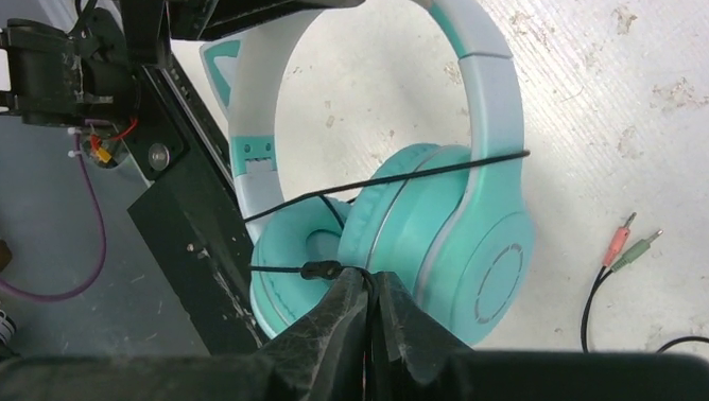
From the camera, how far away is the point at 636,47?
13.29 inches

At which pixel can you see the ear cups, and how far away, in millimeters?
[441, 240], 159 millimeters

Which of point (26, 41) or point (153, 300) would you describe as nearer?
point (26, 41)

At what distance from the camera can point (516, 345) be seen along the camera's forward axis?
39.1cm

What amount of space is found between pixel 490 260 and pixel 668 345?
274 mm

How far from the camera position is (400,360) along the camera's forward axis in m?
0.07

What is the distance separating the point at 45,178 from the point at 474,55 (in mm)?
645

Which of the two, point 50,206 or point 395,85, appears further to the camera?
point 50,206

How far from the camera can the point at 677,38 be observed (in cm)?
32.6

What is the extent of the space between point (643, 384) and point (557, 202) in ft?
1.21

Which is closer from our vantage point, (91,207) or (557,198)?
(557,198)

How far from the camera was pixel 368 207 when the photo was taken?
178 mm

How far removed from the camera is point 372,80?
1.396 ft

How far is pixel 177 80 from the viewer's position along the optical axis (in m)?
0.52

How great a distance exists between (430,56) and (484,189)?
0.27 meters

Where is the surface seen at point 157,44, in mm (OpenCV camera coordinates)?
(-71, -56, 172)

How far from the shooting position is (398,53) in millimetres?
413

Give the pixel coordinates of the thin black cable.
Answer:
[408,177]

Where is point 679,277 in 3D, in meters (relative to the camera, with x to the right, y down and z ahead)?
(0.250, 0.059, 0.336)
